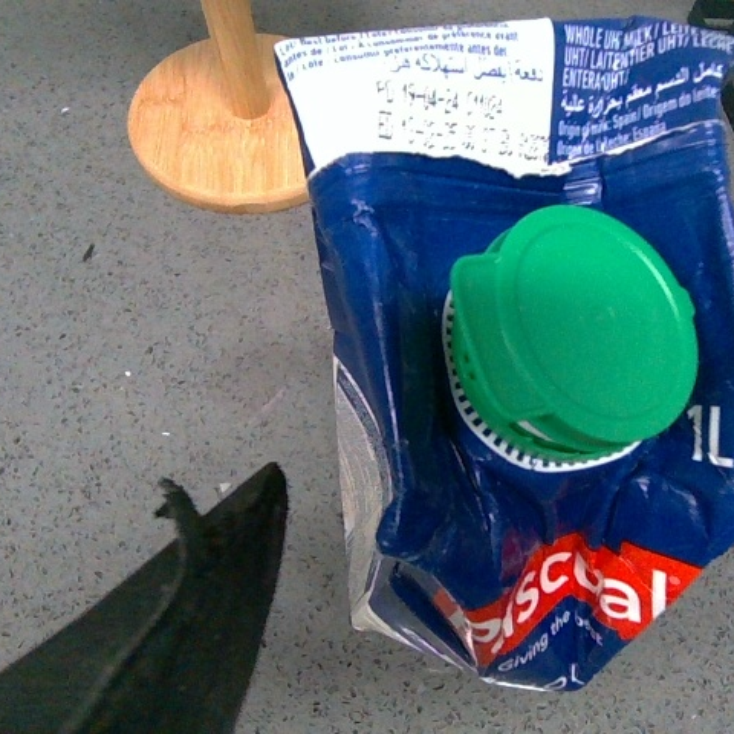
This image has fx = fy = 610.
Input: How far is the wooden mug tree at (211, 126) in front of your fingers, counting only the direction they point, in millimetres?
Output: 275 millimetres
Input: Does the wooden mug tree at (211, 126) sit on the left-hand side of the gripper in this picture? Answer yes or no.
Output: yes
